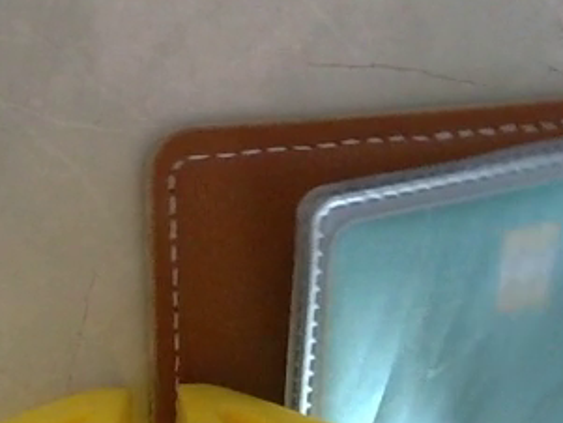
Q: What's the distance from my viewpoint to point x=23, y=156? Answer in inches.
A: about 3.0in
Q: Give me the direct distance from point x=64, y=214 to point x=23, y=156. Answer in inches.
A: about 0.3in
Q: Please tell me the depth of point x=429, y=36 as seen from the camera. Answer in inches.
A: about 3.6in
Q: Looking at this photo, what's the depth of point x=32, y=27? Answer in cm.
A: about 7.1cm
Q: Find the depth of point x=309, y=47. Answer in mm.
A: about 86mm
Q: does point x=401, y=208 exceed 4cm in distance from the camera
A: yep
